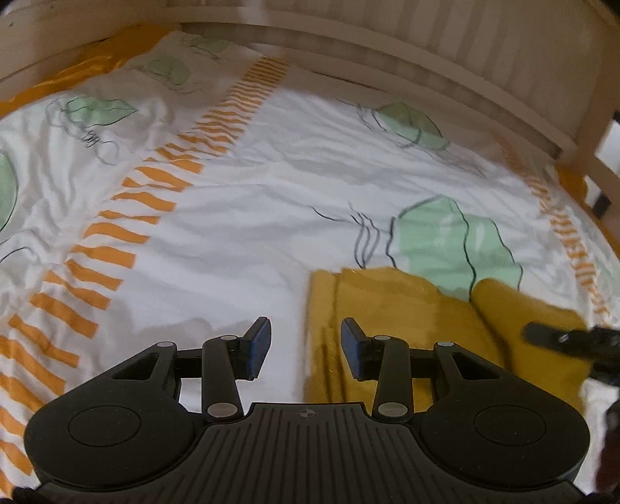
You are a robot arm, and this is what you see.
Behind the surface at (202, 340), at a greater camera distance, sits the white bedsheet @ (240, 240), by 79 millimetres.
From the lens, the surface at (412, 314) is about 273 millimetres away.
Seen from the camera, the pale wooden bed rail @ (387, 69) lies at a depth of 842 millimetres.
From the lens, the mustard-yellow knit garment @ (395, 310) is about 271 millimetres away.
The image puts the surface at (169, 258) at a depth of 256 millimetres.
